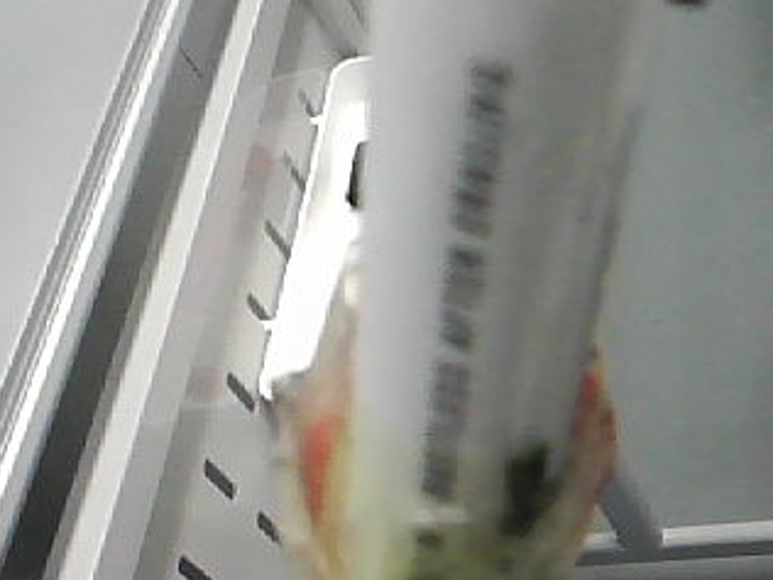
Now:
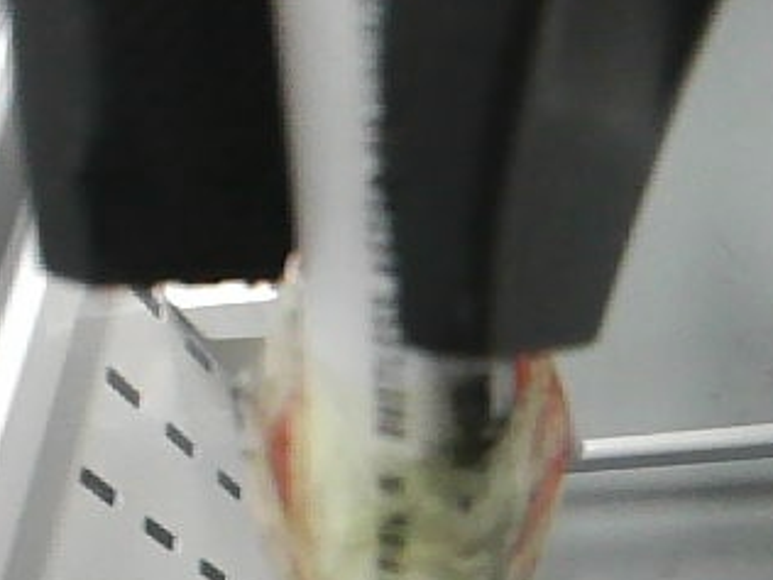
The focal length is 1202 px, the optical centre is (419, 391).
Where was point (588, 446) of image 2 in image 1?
[666, 535]
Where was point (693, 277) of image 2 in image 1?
[770, 367]
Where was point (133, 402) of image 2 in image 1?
[228, 493]
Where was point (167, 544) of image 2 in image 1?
out of view
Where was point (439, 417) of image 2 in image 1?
moved
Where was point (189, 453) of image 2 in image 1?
[281, 545]
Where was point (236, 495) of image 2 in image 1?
out of view
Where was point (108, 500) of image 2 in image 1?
out of view
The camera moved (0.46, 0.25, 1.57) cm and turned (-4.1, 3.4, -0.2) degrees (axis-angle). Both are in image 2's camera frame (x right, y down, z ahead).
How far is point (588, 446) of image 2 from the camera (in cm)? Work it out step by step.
Same point in image 1: (666, 535)
Lens distortion: small
Corrected for the turn = (666, 535) rotated by (4.1, -3.4, 0.2) degrees = (591, 448)
Disparity in x = 591 - 588 = 3 px, too small to triangulate
Depth ≈ 107.6 cm
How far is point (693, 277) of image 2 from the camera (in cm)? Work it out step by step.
Same point in image 1: (770, 367)
Lens distortion: small
Corrected for the turn = (770, 367) rotated by (4.1, -3.4, 0.2) degrees = (695, 283)
Disparity in y = 283 - 277 = 6 px, too small to triangulate
Depth ≈ 123.6 cm
